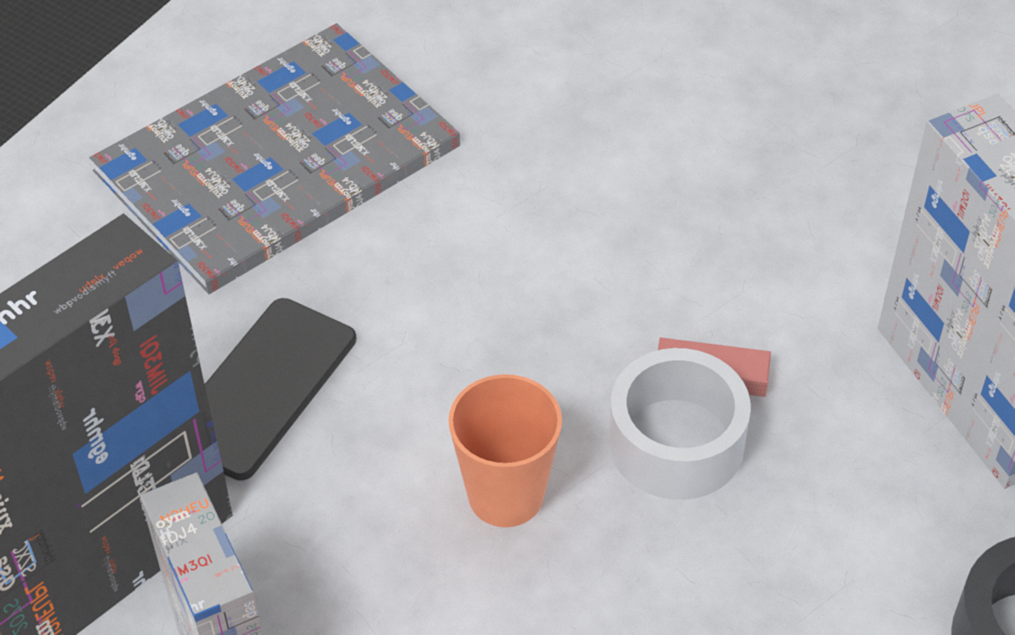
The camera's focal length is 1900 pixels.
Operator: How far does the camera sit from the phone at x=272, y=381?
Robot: 1.40 m
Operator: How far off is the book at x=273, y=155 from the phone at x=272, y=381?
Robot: 0.22 m
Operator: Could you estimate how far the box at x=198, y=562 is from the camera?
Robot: 1.12 m
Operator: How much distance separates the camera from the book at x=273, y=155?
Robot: 1.53 m
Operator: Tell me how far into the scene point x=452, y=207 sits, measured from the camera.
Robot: 1.51 m
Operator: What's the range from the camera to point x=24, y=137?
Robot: 1.56 m
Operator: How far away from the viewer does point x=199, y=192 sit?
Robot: 1.50 m
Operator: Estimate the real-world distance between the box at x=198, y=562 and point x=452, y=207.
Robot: 0.48 m
